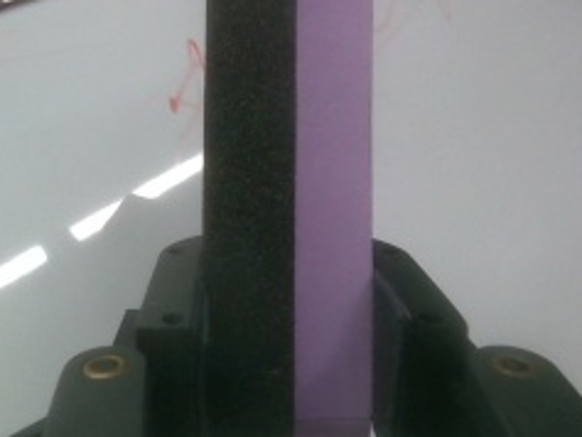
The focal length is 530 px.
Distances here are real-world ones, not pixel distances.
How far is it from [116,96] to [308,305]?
0.162m

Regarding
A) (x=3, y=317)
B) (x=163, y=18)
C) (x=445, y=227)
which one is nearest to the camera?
(x=3, y=317)

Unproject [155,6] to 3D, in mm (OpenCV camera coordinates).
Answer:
(-58, -91, 227)

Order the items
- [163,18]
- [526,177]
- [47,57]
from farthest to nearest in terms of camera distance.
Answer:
[526,177] → [163,18] → [47,57]

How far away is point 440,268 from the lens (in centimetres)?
24.5

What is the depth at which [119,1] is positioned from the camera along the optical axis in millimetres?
221

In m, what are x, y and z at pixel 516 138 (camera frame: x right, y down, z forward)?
(0.114, -0.040, 0.289)

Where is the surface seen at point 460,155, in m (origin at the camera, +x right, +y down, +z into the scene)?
(0.080, -0.030, 0.270)

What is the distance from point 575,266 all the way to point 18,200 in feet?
0.845

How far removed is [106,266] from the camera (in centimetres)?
18.8

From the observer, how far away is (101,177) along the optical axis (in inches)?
7.73

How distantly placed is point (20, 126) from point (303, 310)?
160mm

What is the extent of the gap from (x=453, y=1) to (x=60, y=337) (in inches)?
10.23

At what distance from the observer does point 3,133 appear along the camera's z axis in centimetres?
18.7

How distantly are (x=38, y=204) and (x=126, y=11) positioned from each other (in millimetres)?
92

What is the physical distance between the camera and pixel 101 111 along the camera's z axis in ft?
0.669

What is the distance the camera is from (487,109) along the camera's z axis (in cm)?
28.7

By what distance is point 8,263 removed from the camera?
0.175 metres

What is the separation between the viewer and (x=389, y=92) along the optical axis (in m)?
0.264

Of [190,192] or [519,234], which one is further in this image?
[519,234]

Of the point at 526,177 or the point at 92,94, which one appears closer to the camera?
the point at 92,94

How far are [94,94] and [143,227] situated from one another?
5.7 cm

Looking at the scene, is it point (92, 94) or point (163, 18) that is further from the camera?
point (163, 18)
